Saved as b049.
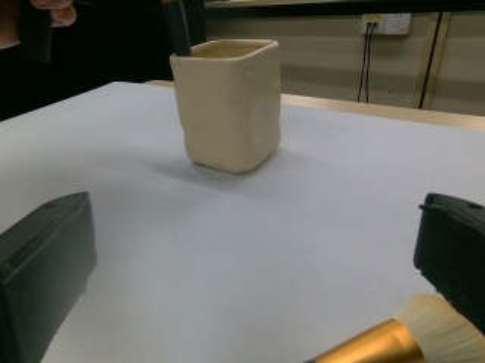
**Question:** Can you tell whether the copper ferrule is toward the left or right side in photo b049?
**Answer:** right

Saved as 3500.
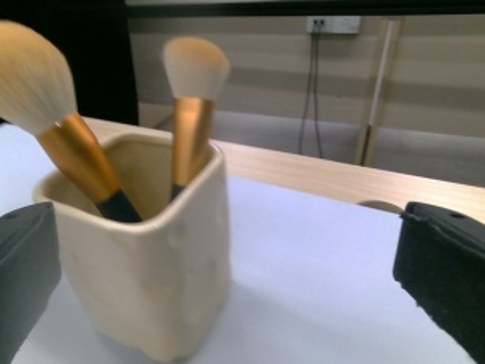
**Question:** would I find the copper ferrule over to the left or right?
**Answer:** left

